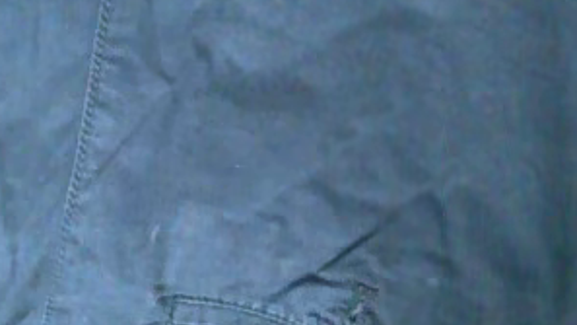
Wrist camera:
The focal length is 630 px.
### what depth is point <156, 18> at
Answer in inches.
Somewhere near 8 inches.

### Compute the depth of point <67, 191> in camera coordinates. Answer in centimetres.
I'd say 23 centimetres.

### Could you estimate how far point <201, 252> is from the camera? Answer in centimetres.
About 25 centimetres from the camera.

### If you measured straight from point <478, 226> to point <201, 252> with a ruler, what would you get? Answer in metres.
It's about 0.11 metres.

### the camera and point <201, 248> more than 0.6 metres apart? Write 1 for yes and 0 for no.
0

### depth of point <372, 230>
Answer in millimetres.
Approximately 251 millimetres.

